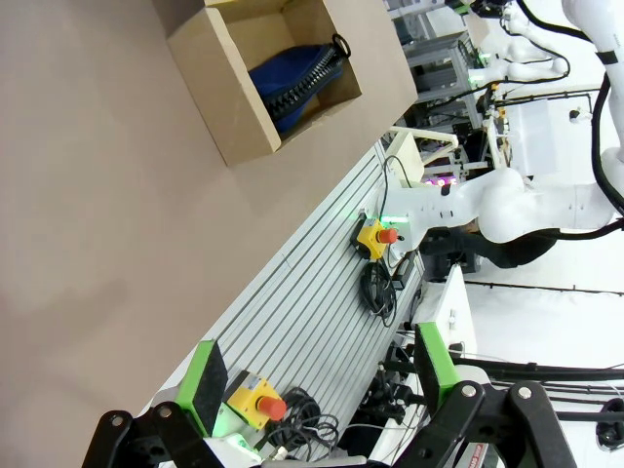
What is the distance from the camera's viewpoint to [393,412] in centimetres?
86.5

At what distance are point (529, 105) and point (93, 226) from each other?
9.528ft

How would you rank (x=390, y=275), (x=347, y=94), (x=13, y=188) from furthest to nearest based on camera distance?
(x=390, y=275) → (x=347, y=94) → (x=13, y=188)

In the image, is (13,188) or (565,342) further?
(565,342)

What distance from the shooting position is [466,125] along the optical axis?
8.038 ft

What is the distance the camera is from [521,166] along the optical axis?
222.5 centimetres

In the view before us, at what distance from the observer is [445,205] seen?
858 millimetres

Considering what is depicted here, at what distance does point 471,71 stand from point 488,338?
2.074 metres

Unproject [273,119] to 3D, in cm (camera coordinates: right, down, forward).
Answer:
(-4.5, -13.7, 38.6)

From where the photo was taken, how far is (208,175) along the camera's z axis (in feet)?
1.338

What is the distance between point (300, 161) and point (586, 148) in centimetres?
292.6

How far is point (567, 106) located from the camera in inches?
84.44

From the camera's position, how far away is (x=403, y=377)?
1.002 metres

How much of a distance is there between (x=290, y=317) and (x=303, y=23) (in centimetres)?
55.0

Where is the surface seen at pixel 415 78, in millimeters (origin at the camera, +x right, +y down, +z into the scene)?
(756, -1179, 2337)

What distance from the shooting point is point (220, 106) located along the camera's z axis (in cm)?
37.5

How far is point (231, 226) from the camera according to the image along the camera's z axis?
43.7cm

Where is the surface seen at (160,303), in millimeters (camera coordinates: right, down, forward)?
(-165, 70, 357)

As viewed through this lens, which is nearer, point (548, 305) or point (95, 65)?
point (95, 65)

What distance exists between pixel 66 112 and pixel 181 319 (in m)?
0.255

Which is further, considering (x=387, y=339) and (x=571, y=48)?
(x=571, y=48)

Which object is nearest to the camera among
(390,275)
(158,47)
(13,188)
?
(13,188)

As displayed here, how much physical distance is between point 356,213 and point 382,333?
1.229 feet
